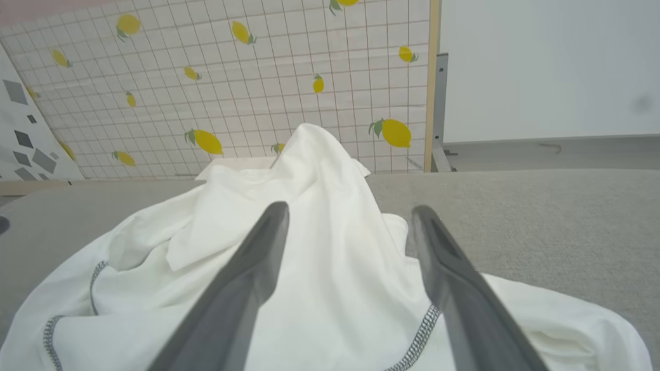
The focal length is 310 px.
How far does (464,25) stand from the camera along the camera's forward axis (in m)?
0.861

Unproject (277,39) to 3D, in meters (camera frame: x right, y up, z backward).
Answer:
(-0.134, 0.373, -0.797)

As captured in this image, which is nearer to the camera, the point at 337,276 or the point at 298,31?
the point at 337,276

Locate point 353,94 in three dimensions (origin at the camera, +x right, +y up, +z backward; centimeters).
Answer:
(6.3, 24.6, -83.9)

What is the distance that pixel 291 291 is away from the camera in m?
0.257

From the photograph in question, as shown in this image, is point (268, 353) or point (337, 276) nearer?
point (268, 353)

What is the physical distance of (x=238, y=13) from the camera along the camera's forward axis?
0.778 m

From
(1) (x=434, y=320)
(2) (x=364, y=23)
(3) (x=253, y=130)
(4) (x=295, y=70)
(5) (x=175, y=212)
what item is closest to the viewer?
(1) (x=434, y=320)

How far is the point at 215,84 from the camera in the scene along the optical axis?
0.895 metres

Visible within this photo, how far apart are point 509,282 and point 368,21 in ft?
2.261

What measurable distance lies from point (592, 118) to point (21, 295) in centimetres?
132.4

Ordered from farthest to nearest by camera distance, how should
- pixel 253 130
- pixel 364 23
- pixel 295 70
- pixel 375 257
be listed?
1. pixel 253 130
2. pixel 295 70
3. pixel 364 23
4. pixel 375 257

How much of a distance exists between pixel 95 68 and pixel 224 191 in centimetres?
91.7

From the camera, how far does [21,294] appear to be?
0.301 m

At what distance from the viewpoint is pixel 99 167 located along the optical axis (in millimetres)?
1157

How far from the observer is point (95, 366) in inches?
7.99

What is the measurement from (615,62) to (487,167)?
45.4 centimetres

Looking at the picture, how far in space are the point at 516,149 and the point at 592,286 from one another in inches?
37.03

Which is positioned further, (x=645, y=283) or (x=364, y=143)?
(x=364, y=143)

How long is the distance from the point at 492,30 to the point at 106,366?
104.4cm

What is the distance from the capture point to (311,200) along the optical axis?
0.323m

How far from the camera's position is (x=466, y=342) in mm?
67

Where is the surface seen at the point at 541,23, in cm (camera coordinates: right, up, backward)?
(57.5, 44.2, -82.3)
